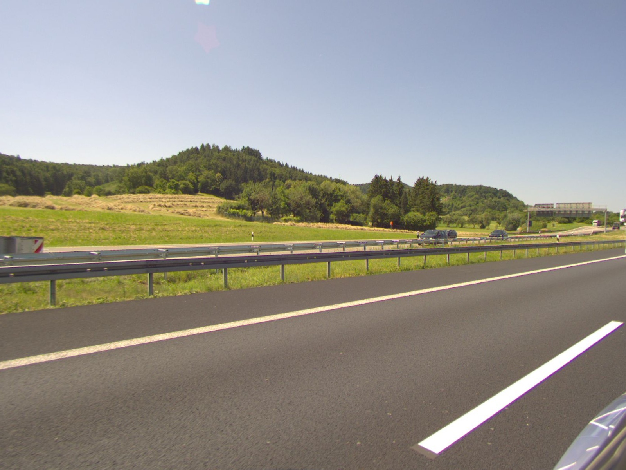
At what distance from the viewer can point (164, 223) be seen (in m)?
37.8

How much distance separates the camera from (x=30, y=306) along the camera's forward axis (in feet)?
24.2

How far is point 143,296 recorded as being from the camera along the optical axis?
8.49 metres

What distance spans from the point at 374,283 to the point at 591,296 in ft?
16.3

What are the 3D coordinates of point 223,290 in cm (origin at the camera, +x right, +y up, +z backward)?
(-233, -138, -1005)

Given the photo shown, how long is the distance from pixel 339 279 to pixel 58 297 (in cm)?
736

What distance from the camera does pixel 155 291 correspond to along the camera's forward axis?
9065 mm

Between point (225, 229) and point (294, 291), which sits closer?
point (294, 291)

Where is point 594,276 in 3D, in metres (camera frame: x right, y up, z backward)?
(9.40, -1.33, -13.58)

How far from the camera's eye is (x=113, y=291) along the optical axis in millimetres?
9037

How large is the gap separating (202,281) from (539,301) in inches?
354

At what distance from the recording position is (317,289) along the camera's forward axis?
990cm

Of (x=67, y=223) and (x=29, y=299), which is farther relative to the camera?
(x=67, y=223)

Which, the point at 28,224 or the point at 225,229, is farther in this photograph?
the point at 225,229

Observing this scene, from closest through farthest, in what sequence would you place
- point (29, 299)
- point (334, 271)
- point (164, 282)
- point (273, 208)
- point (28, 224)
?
1. point (29, 299)
2. point (164, 282)
3. point (334, 271)
4. point (28, 224)
5. point (273, 208)

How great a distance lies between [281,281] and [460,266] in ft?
30.5

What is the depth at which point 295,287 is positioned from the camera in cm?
1015

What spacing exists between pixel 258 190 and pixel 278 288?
62762mm

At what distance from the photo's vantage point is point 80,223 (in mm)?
31725

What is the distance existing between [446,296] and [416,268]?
7162mm

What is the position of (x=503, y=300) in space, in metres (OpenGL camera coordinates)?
(4.04, -1.35, -8.54)

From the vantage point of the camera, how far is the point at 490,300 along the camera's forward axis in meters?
8.54

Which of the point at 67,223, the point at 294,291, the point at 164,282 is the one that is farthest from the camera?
the point at 67,223
